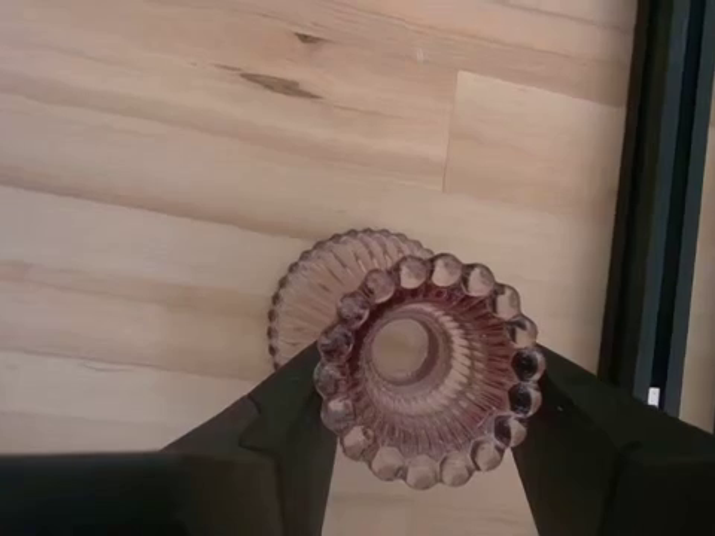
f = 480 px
> Distance from camera: which is greater, the spot at column 69, row 182 or the spot at column 507, row 43?
The spot at column 507, row 43
> I want to know how far the spot at column 584, row 489 is from the camera.
7.0cm
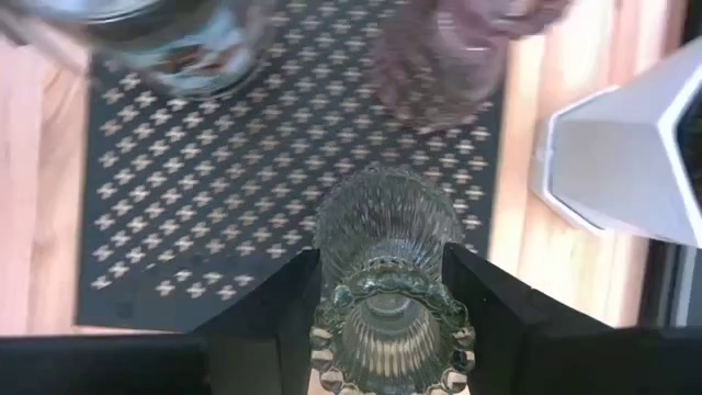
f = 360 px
> Distance from camera: which is greater, the spot at column 41, row 315 or the spot at column 521, row 283?
The spot at column 41, row 315
> I want to know how far the spot at column 523, row 209 is from the camera.
33.8cm
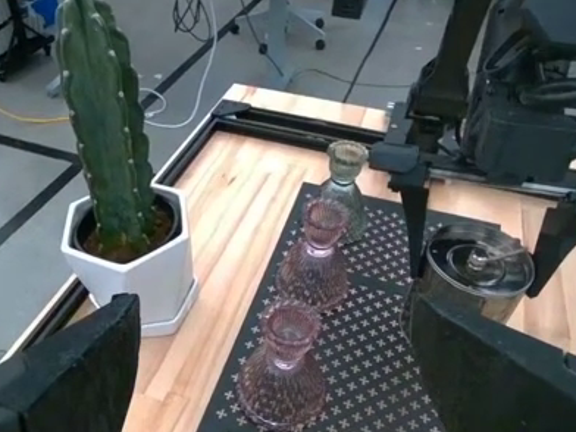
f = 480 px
> Distance from camera: which is greater, the spot at column 0, row 318 or the spot at column 397, row 218?
The spot at column 0, row 318
> I want to know how far the spot at column 172, row 222 is from the camera.
51.2cm
